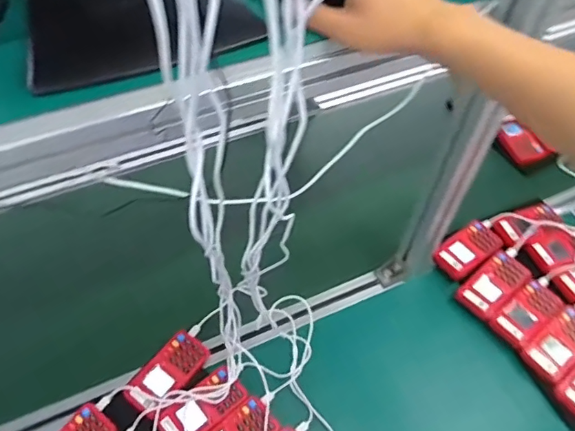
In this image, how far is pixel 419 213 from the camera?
743 mm

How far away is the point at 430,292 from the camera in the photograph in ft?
2.754

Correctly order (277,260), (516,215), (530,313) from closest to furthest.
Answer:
(277,260) → (530,313) → (516,215)

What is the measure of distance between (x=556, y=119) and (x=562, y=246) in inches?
22.56

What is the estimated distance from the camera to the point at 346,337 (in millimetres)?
898

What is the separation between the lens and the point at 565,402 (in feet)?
2.286

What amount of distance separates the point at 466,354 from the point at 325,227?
316mm

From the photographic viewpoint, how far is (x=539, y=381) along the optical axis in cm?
72.1

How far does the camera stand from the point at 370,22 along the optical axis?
39.2 centimetres

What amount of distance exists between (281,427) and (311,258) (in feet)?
1.077

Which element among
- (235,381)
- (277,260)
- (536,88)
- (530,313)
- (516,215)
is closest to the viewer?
(536,88)

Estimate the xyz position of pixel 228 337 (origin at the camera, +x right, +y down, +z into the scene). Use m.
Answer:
(-0.080, 0.164, 0.656)

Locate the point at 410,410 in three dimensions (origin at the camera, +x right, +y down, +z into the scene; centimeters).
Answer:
(20.7, 33.0, 83.4)

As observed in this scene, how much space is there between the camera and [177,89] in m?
0.394

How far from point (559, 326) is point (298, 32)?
0.691 metres

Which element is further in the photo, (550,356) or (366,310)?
(366,310)

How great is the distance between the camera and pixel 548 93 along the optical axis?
0.353 meters

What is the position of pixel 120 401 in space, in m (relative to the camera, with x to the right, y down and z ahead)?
(-0.239, 0.266, 0.694)

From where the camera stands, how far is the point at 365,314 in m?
0.891

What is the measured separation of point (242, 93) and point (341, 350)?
622 millimetres

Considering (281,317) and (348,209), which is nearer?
(281,317)

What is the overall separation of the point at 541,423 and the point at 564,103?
0.559m

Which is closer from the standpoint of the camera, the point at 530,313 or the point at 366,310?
the point at 530,313
